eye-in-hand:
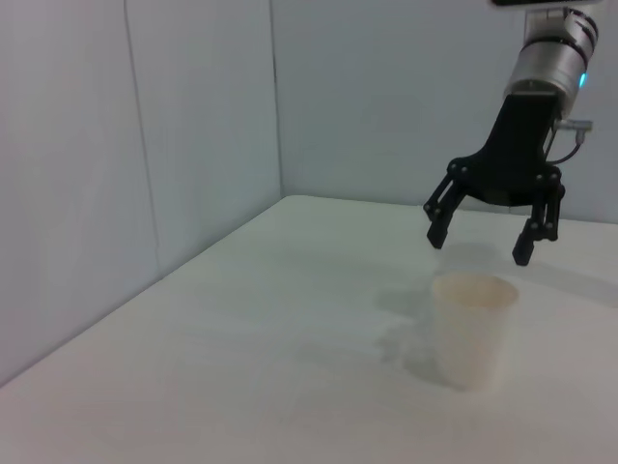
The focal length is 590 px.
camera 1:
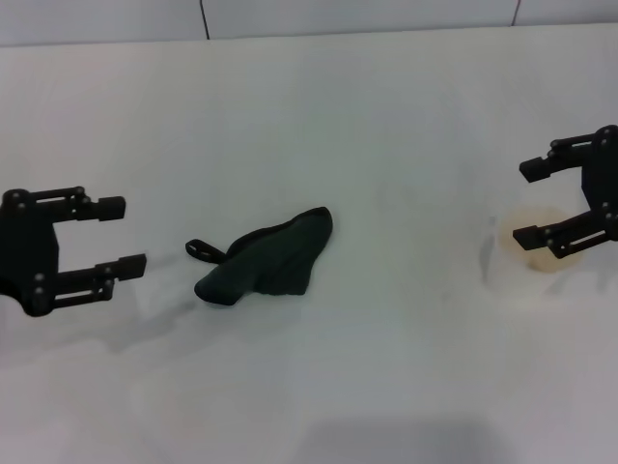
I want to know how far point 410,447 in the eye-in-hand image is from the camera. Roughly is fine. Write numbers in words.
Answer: seventeen inches
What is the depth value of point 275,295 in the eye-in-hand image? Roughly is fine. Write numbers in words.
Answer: twenty-six inches
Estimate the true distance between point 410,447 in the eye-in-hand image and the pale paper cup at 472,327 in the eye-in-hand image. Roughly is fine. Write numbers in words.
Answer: four inches
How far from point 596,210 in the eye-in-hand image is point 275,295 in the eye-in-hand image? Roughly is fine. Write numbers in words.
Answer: twenty inches
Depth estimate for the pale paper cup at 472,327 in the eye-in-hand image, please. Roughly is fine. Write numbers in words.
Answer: eighteen inches
